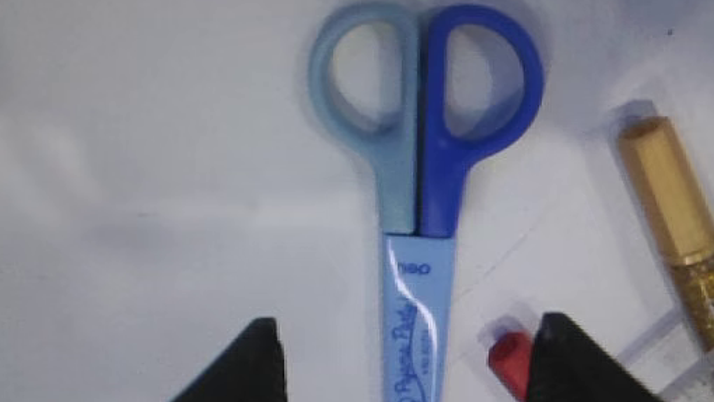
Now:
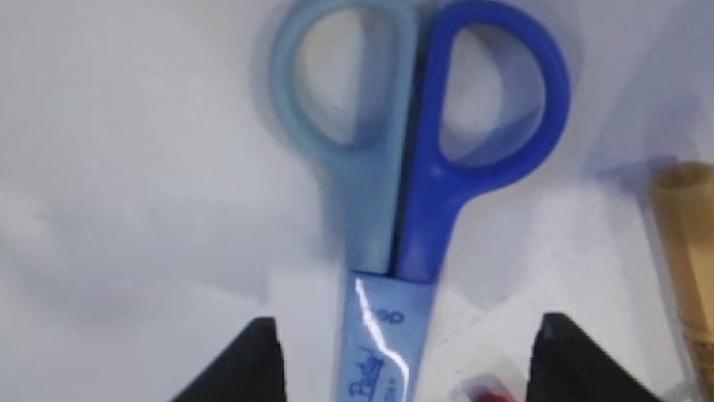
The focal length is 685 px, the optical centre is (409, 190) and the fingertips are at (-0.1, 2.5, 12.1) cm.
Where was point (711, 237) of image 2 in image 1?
[671, 176]
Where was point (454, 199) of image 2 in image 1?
[461, 166]
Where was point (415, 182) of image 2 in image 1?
[428, 156]
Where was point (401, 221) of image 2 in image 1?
[420, 187]
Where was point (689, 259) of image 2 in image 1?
[655, 196]
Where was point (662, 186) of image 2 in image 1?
[627, 139]
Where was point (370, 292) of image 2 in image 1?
[401, 249]
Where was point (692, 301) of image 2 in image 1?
[663, 232]
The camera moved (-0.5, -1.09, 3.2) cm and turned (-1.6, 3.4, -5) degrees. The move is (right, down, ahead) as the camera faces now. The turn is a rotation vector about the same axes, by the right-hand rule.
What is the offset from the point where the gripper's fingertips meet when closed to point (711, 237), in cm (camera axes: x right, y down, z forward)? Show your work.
Match in image 1: (671, 176)
Lens distortion: small
Corrected for the turn = (671, 176) rotated by (1.6, -3.4, 5) degrees = (627, 178)
Parallax in x = 627 - 711 = -84 px
Pixels from centre = 627 - 409 = 218 px
Depth = (focal length * move right - pixels from centre * move ahead) / parallax = (685 * (-0.5) - 218 * 3.2) / (-84) = (-342.5 - 697.6) / (-84) = -1040.1 / (-84) = 12.4 cm
Right of the camera = (x - centre x) * depth / focal length = (711 - 409) * 12.4 / 685 = 5.5 cm
Down from the camera = (y - centre y) * depth / focal length = (237 - 190) * 12.4 / 685 = 0.9 cm
Offset = (right, down, depth) - fingertips = (5.5, 0.9, 12.4) - (-0.1, 2.5, 12.1) = (5.6, -1.6, 0.3) cm
Is that point where the fingertips would close? no
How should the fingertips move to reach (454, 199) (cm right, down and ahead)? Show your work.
Match in image 1: (461, 166)
Lens distortion: small
Corrected for the turn = (461, 166) rotated by (1.6, -3.4, 5) degrees = (423, 150)
Parallax in y = 150 - 199 = -49 px
Pixels from centre = 150 - 190 = -40 px
Depth = (focal length * move down - pixels from centre * move ahead) / parallax = (685 * (-1.09) - (-40) * 3.2) / (-49) = (-746.65 - (-128)) / (-49) = -618.65 / (-49) = 12.6 cm
Right of the camera = (x - centre x) * depth / focal length = (454 - 409) * 12.6 / 685 = 0.8 cm
Down from the camera = (y - centre y) * depth / focal length = (199 - 190) * 12.6 / 685 = 0.2 cm
Offset = (right, down, depth) - fingertips = (0.8, 0.2, 12.6) - (-0.1, 2.5, 12.1) = (0.9, -2.3, 0.5) cm
Is that point where the fingertips would close? no
